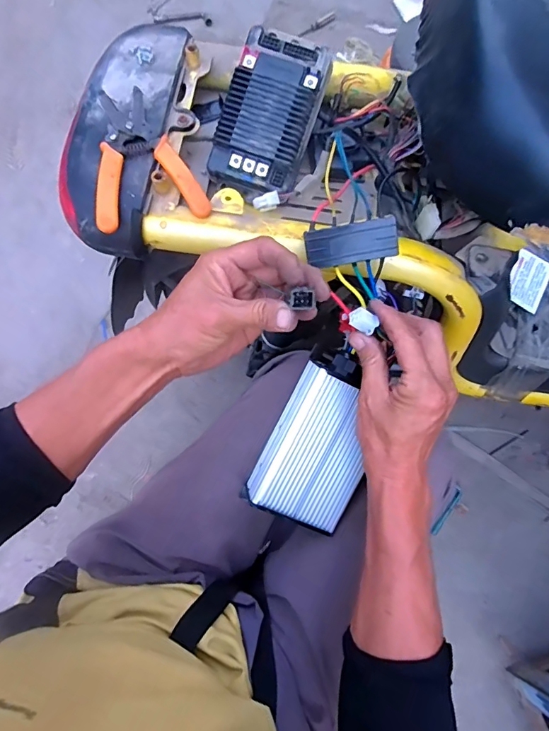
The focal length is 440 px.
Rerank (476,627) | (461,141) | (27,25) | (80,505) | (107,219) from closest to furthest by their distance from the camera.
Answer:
(461,141)
(107,219)
(476,627)
(80,505)
(27,25)

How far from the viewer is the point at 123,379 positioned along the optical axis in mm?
361

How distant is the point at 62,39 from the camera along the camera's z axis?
1.216 meters

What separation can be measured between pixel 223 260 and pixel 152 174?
5.60 inches

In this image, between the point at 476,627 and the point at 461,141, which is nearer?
the point at 461,141

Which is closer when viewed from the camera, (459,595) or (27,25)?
(459,595)

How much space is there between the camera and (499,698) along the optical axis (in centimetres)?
77.4

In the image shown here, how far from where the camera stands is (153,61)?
1.538 ft

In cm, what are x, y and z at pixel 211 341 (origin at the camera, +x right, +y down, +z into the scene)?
(-4.9, -1.9, 34.6)

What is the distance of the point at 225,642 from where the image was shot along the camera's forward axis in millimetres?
430

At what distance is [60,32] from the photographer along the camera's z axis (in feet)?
3.995

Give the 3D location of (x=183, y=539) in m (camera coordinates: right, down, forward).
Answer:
(-0.096, 0.183, 0.468)

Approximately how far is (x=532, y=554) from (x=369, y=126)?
2.637 feet

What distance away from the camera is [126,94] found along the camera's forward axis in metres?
0.450

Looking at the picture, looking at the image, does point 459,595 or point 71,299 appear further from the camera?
point 71,299

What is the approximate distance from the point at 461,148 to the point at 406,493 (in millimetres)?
263

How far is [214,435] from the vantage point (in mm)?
510

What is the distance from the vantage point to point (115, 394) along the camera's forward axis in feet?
1.196

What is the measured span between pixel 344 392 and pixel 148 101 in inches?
13.85

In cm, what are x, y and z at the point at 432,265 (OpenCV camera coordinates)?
(15.4, -9.8, 43.4)

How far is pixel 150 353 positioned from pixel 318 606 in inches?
11.61

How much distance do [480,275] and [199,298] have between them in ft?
0.951

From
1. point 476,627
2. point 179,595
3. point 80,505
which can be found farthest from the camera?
point 80,505
